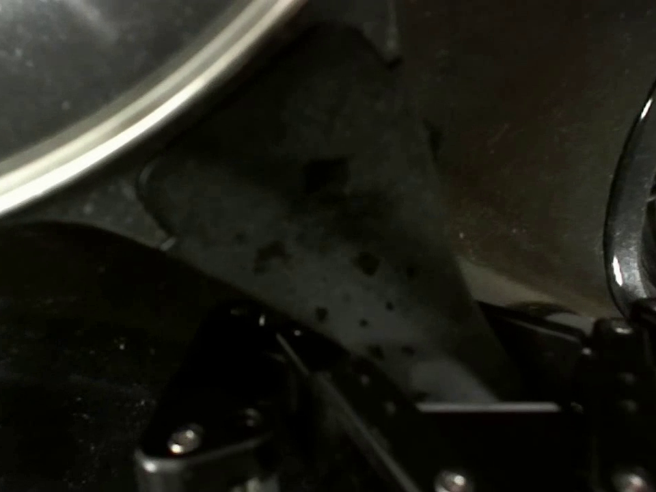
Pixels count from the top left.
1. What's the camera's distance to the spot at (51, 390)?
18.5 cm
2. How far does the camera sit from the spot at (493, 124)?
17.7 cm
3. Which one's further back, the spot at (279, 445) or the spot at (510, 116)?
the spot at (510, 116)
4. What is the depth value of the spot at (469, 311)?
11.9 cm
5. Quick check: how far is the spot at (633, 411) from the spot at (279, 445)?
6.2 cm
